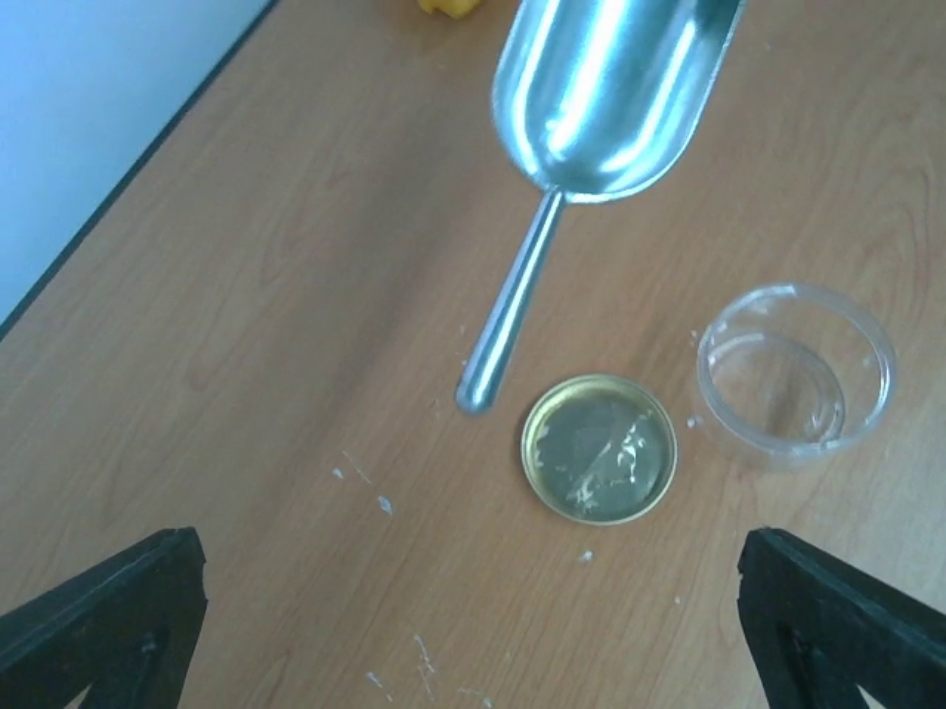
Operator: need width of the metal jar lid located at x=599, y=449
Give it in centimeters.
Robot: 8.6 centimeters.
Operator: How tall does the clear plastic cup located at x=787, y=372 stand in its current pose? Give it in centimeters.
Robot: 5.5 centimeters.
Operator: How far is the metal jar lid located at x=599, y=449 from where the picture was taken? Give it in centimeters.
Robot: 33.2 centimeters.
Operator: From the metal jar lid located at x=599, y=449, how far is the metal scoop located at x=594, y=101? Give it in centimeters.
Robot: 21.1 centimeters.
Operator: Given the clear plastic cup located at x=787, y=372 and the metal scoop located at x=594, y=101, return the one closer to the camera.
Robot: The metal scoop.
